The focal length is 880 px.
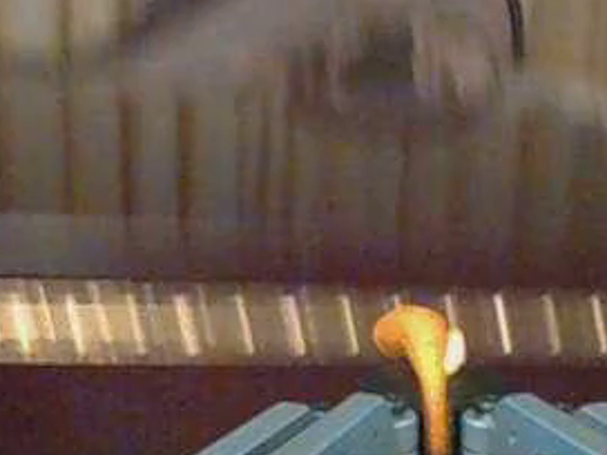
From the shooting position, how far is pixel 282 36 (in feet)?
5.534

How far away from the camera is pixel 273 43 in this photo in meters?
1.689

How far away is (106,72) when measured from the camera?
1879 mm

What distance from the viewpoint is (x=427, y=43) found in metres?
1.650

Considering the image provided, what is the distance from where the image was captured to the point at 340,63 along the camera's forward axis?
5.457 ft
